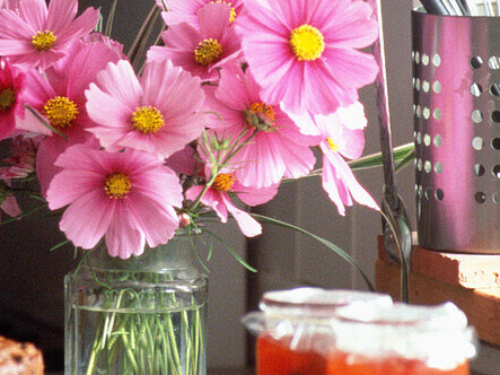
[request] distance from camera to the glass jar vase (feet)?
[reply] 4.7 feet.
[request] distance from camera to the metal tongs (feet)?
[reply] 4.9 feet.
[request] distance from camera to the jam jar lid located at (307, 311) (feet)?
[reply] 4.1 feet.
[request] distance from camera to the spot at pixel (37, 270) (feet)?
[reply] 5.7 feet.
[request] distance from camera to the bouquet of pink flowers (feet)?
[reply] 4.5 feet.
[request] distance from camera to the spot at pixel (498, 157) (feet)?
[reply] 4.8 feet.
